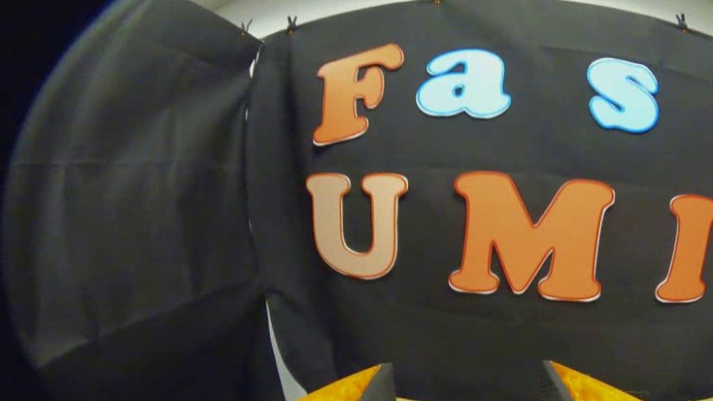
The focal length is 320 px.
which one closer to camera, the point at (559, 284) or the point at (351, 47)?
1) the point at (351, 47)
2) the point at (559, 284)

2

which one closer to camera, the point at (618, 69) or the point at (441, 29)?
1) the point at (441, 29)
2) the point at (618, 69)

2

which one closer to camera, the point at (363, 391) or the point at (667, 82)?
1) the point at (667, 82)
2) the point at (363, 391)

2

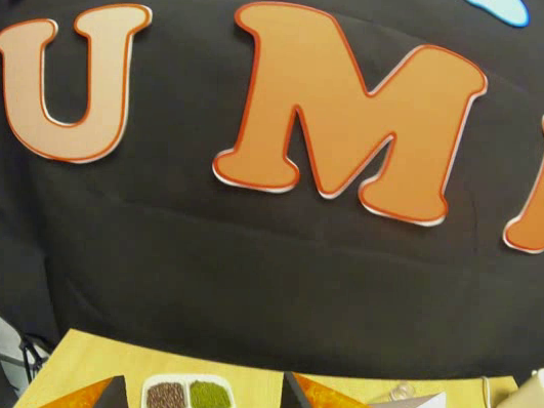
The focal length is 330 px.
which one closer to camera, the point at (129, 46) or the point at (426, 392)?
1) the point at (426, 392)
2) the point at (129, 46)

2

which one closer to camera, the point at (49, 219) or the point at (378, 180)?
1) the point at (49, 219)
2) the point at (378, 180)

2

which one closer to camera, the point at (136, 292) or the point at (416, 231)?
1) the point at (136, 292)
2) the point at (416, 231)

2

